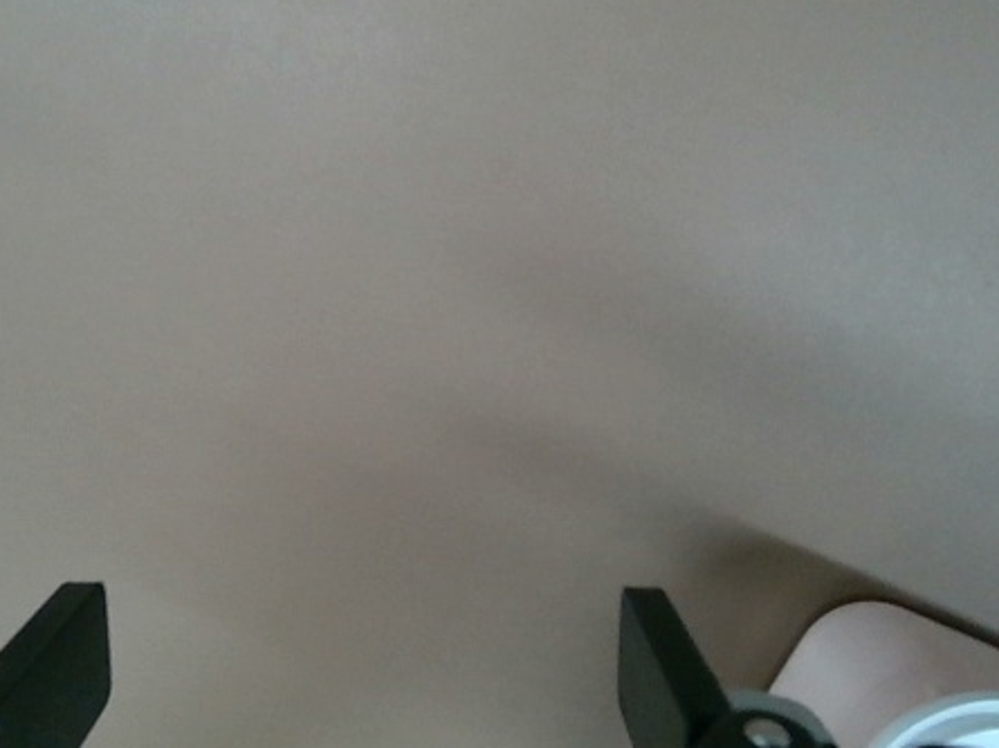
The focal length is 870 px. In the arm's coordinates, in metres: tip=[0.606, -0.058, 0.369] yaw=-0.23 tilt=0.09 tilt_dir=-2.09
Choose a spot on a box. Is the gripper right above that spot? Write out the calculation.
Box: at (948, 699)
Going straight down, the gripper lands at: (416, 298)
Gap right in the picture ~ 0.258 m
Gap up in the picture ~ -0.178 m
Picture right, in the arm's axes = (cos(yaw), sin(yaw)) = (cos(-0.23), sin(-0.23)) = (0.974, -0.228)
Picture up, in the arm's axes = (-sin(yaw), cos(yaw)) = (0.228, 0.974)
Move = gap right * picture right + gap up * picture up = 0.258 * (0.974, -0.228) + (-0.178) * (0.228, 0.974) = (0.211, -0.232) m
Goal = tip + move = (0.606, -0.058) + (0.211, -0.232) = (0.817, -0.290) m
Distance to move = sqrt(0.211**2 + (-0.232)**2) = 0.314 m
Lined up (within 0.02 m)? 0.314 >= 0.02, so no
